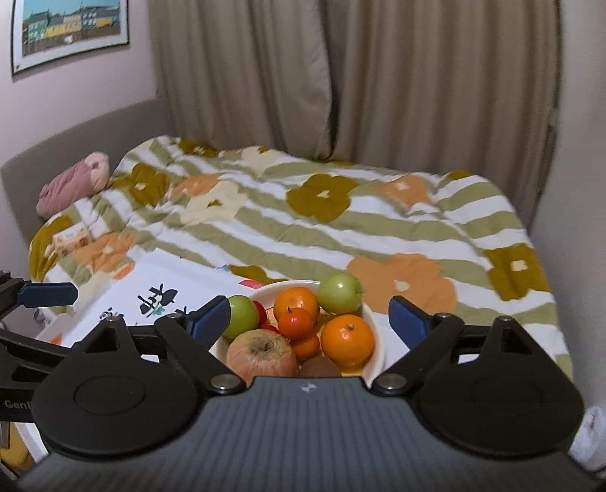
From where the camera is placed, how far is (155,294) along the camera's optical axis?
40.9 cm

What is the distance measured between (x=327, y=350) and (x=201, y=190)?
0.963 metres

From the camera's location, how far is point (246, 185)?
1.091m

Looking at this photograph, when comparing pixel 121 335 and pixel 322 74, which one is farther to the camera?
pixel 322 74

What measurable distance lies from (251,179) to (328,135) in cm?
38.4

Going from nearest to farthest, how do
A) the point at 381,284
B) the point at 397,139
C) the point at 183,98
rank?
the point at 381,284 → the point at 397,139 → the point at 183,98

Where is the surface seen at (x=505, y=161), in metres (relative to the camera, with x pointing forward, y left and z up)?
(1.041, -0.921, 0.334)

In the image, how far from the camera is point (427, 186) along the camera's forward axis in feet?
3.550

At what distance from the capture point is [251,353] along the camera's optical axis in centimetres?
25.5

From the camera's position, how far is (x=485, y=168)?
3.660ft

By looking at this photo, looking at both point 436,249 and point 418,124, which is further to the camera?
point 418,124

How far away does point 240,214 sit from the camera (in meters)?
0.925

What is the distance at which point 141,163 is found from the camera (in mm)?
1172

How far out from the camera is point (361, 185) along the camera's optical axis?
97.9 cm

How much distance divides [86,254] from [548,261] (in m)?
1.756

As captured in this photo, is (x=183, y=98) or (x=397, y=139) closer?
(x=397, y=139)

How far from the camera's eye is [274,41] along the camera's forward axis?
1.066m

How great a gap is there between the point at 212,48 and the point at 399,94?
101.0 cm

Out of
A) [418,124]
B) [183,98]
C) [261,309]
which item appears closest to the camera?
[261,309]

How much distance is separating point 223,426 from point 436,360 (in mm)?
55

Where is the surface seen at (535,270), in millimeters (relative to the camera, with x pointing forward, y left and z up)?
(597, -642, -104)

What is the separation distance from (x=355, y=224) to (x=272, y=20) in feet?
3.262

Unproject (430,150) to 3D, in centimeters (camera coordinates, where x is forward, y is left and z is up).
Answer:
(117.2, -56.7, 38.1)
